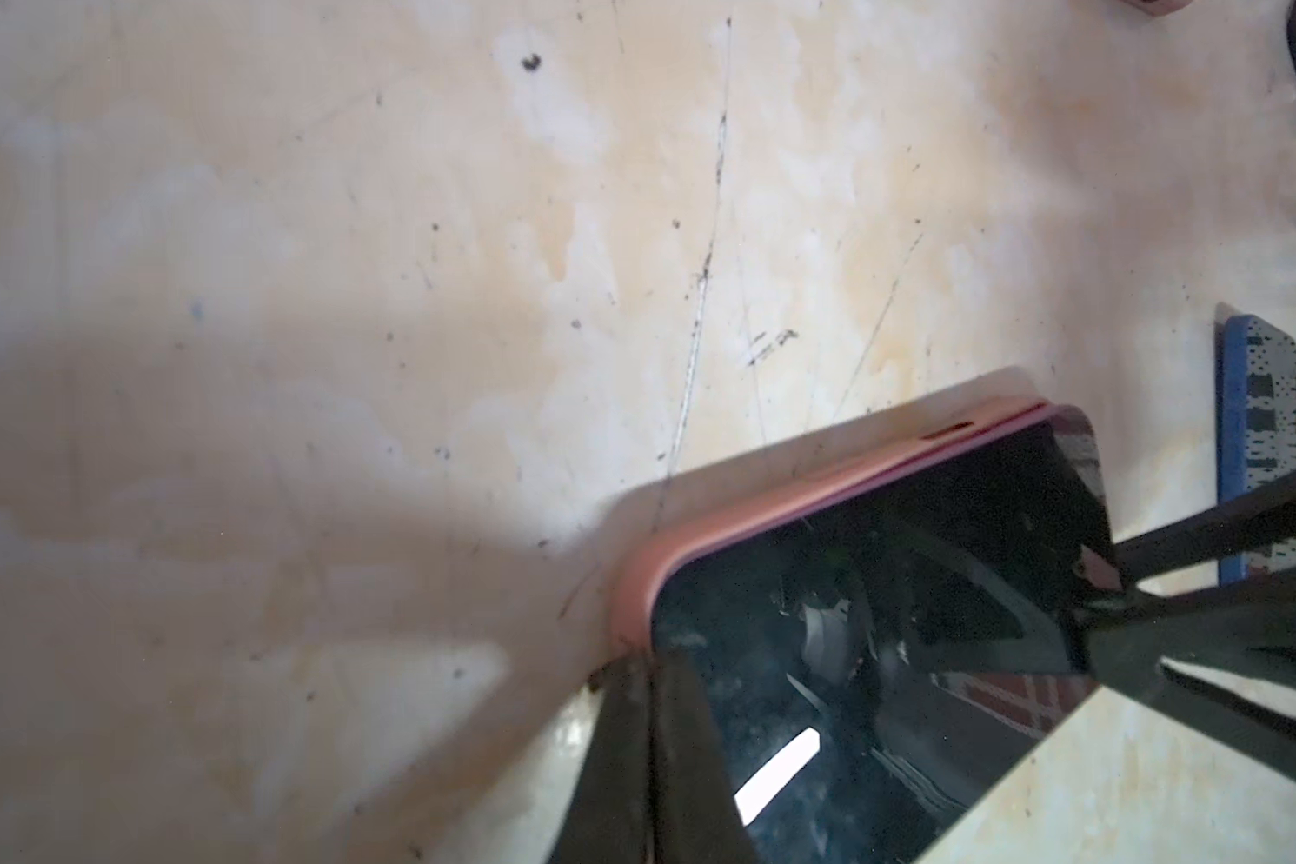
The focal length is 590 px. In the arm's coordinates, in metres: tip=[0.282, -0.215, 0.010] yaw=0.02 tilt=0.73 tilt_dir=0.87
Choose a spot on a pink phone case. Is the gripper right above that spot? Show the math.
Pink phone case: pixel (1006, 415)
Going straight down, the gripper lands at: (603, 658)
Error right in the picture ≈ 0.115 m
Error up in the picture ≈ 0.039 m
Picture right, in the arm's axes = (cos(yaw), sin(yaw)) = (cos(0.02), sin(0.02)) = (1.000, 0.020)
Picture up, in the arm's axes = (-sin(yaw), cos(yaw)) = (-0.020, 1.000)
Move = error right × picture right + error up × picture up = 0.115 × (1.000, 0.020) + 0.039 × (-0.020, 1.000) = (0.114, 0.041) m
New position = tip + move = (0.282, -0.215) + (0.114, 0.041) = (0.396, -0.174) m
Distance to move = √(0.114² + 0.041²) = 0.121 m
Lined up (within 0.02 m)? 0.121 ≥ 0.02, so no
